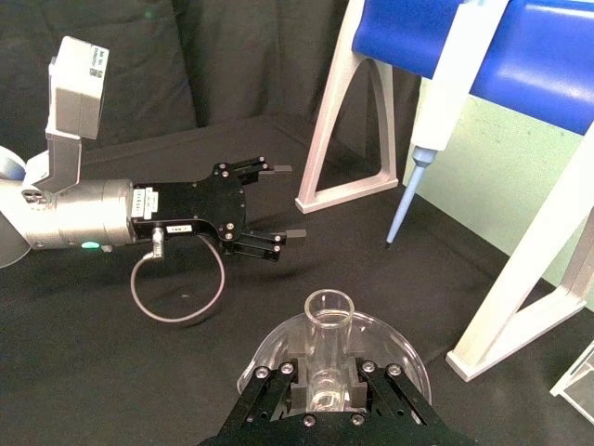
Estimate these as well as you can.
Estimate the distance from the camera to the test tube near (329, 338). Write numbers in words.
One hundred forty-one millimetres.

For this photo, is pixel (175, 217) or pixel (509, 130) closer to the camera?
Pixel (175, 217).

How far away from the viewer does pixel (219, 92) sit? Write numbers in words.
Seven hundred twenty-four millimetres.

